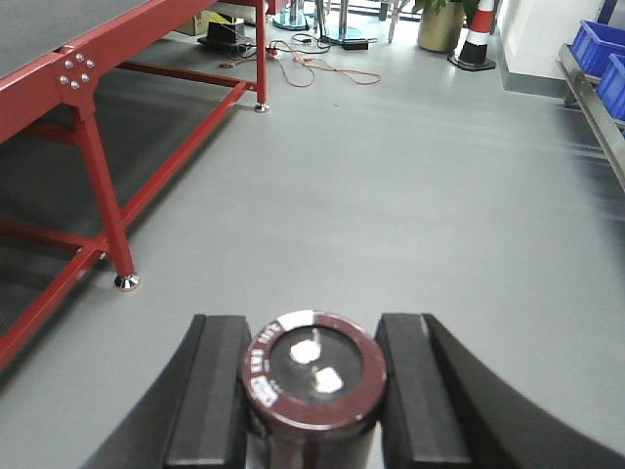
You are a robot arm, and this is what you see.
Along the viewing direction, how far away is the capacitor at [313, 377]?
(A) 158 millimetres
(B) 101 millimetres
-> (B)
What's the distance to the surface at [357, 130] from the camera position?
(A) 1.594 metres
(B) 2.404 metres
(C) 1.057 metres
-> (B)
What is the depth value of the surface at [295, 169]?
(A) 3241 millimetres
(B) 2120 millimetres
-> (B)
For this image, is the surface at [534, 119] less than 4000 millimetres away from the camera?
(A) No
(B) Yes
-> (B)
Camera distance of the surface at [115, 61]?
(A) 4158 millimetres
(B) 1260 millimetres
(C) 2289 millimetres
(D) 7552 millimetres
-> (B)
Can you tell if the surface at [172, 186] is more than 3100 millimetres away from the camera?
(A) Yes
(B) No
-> (B)
